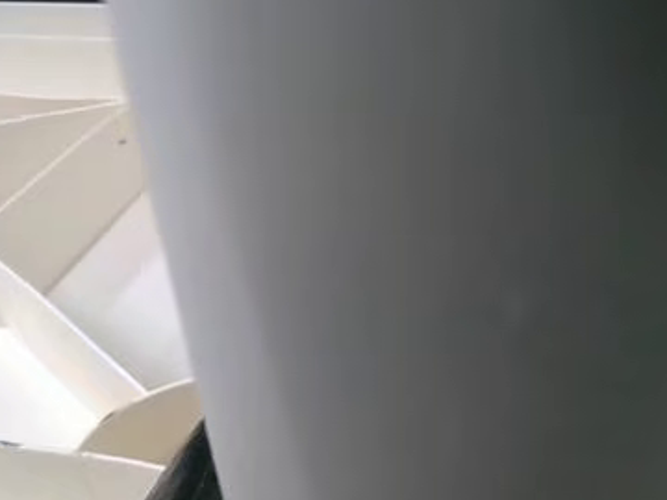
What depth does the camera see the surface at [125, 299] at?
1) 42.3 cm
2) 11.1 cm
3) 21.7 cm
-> 3
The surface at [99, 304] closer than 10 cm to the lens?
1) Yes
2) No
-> 2
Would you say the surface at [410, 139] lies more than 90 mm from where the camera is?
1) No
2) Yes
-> 1
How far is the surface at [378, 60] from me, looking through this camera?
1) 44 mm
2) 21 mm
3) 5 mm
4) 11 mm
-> 1
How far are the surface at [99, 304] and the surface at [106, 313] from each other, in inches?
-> 0.2 in
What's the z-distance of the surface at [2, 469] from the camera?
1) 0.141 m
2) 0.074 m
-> 1
